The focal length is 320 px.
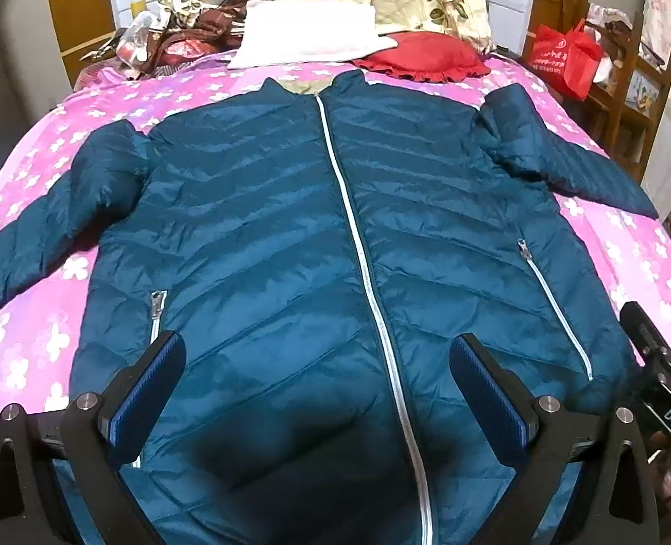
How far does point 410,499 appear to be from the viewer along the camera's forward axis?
0.493 feet

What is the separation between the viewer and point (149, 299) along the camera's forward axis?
23.9 cm

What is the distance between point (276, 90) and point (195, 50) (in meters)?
0.509

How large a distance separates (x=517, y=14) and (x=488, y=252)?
1.366 m

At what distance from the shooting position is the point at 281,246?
271 millimetres

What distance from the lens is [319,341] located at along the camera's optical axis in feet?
0.709

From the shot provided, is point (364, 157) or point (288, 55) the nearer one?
point (364, 157)

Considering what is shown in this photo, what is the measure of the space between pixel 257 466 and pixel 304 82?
0.598 m

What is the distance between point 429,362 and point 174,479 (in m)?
0.188

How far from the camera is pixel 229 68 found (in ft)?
2.087

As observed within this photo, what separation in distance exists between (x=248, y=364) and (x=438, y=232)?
20.3cm

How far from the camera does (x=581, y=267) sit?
0.272 metres

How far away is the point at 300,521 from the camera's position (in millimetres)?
143

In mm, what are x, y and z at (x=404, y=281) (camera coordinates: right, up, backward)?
(56, -8, -255)

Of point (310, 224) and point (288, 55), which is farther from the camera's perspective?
point (288, 55)

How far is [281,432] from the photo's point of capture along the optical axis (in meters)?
0.177

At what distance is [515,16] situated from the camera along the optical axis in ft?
2.798

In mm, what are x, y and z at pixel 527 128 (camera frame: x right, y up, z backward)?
(277, 197, -358)

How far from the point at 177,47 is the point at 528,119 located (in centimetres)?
92.6

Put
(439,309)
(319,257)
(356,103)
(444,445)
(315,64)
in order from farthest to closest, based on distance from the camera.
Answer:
(315,64)
(356,103)
(319,257)
(439,309)
(444,445)

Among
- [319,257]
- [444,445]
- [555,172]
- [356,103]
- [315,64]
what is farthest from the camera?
[315,64]

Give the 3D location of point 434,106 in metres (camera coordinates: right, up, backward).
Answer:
(0.171, 0.277, -0.465)

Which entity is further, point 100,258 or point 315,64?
point 315,64
